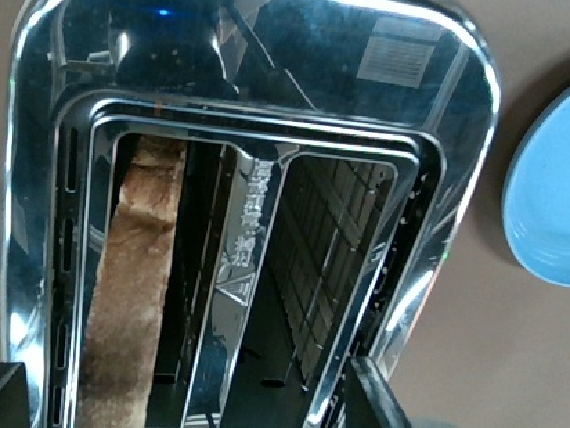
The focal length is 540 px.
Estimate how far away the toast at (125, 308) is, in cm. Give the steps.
True size ≈ 1.9 cm
Endpoints: (91, 303), (162, 315)
Apparent size = √((162 - 91)² + (315 - 303)²) = 72 px
Distance = focal length × true size / apparent size = 540 × 1.9 / 72 = 14.2 cm
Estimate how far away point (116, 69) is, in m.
0.14
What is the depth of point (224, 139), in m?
0.16
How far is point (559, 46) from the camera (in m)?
0.35
